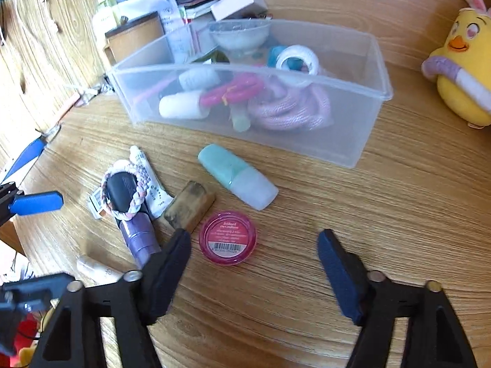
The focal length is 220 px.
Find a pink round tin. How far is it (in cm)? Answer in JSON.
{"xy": [228, 242], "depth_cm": 12.4}
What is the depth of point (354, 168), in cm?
16.1
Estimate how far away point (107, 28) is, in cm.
23.8
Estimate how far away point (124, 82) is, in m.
0.18
